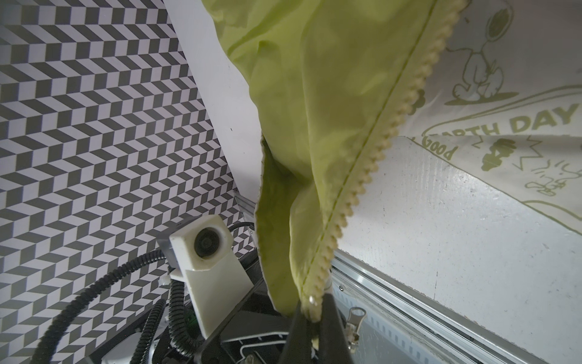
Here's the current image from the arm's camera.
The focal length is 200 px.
The spot at (464,107) sits 4.8 inches from the camera.
The spot at (105,82) appears at a camera distance of 17.5 inches.
The camera's distance to the spot at (385,289) comes out to 11.5 inches.
